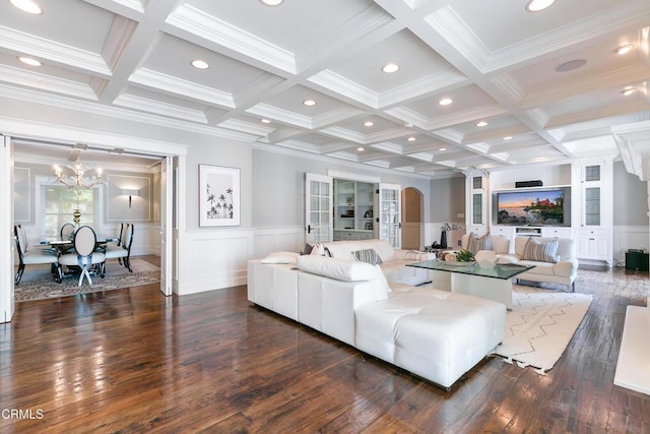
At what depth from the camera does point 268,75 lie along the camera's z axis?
11.0 ft

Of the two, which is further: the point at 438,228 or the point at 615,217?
the point at 438,228

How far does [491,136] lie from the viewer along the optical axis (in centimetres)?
549

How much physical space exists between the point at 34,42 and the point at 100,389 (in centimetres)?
297

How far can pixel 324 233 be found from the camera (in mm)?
7203

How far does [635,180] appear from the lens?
707 cm

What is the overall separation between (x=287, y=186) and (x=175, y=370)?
4.55 meters

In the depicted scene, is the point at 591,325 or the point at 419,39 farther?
the point at 591,325

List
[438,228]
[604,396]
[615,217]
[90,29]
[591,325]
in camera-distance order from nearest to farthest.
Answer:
[604,396]
[90,29]
[591,325]
[615,217]
[438,228]

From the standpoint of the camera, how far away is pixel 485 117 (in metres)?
4.32

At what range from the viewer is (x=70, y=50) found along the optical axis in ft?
9.51

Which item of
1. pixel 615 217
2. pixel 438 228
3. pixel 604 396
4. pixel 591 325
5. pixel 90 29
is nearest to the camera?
pixel 604 396

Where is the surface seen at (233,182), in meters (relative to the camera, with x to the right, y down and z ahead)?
(-1.58, -0.59, 5.34)

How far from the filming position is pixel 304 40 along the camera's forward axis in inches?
108

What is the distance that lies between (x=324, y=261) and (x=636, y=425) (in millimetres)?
2367

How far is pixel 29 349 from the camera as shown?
9.33 feet

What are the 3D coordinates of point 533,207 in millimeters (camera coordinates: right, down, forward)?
(5498, -241, 8188)

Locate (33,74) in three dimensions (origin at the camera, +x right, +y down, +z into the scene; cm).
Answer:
(-314, -153, 334)

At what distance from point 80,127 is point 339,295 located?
3859mm

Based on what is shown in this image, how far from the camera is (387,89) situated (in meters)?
3.75

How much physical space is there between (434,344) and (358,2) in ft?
8.11

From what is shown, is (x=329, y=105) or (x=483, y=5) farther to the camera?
(x=329, y=105)

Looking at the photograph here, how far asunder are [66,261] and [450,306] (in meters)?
6.22
